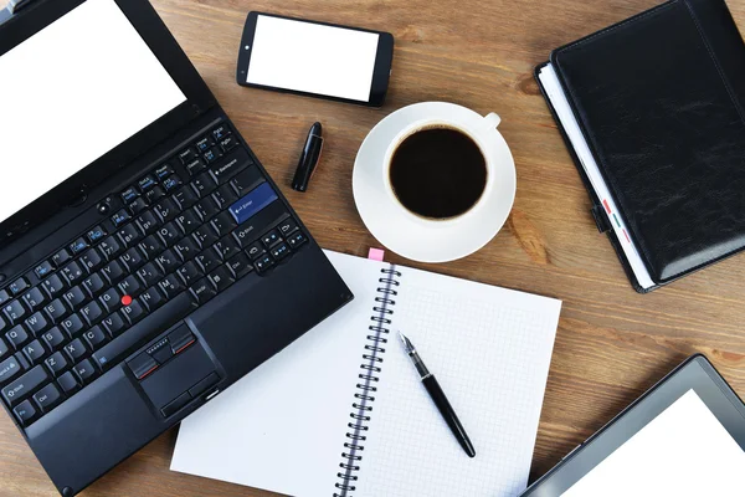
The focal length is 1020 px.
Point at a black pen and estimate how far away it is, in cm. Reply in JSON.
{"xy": [438, 398], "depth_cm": 91.2}
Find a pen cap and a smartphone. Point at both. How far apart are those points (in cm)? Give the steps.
Pen cap: pixel (308, 159), depth ~ 91.9 cm
Smartphone: pixel (316, 59), depth ~ 92.4 cm
Difference across the image ~ 9.2 cm
Depth difference = 92.4 - 91.9 = 0.5 cm
Total distance = sqrt(difference across the image**2 + depth difference**2) = sqrt(9.2**2 + 0.5**2) = 9.2 cm
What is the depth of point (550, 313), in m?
0.922
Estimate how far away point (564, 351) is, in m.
0.926
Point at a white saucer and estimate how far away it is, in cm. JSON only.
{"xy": [409, 227], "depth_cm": 90.1}
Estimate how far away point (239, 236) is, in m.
0.877
